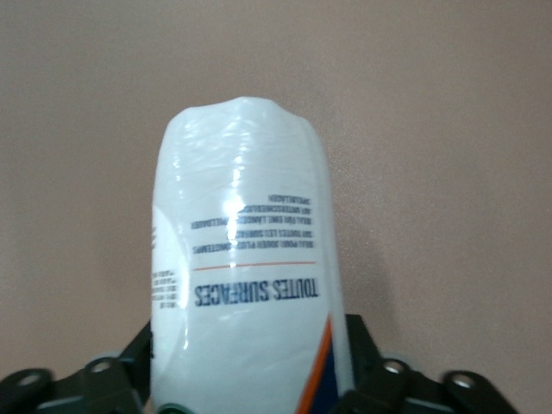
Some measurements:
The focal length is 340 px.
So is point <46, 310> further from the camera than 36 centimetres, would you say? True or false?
false
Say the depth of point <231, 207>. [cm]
Depth: 10.9 centimetres.
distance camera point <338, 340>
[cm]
11.3 centimetres from the camera.
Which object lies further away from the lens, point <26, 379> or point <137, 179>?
I think point <137, 179>.
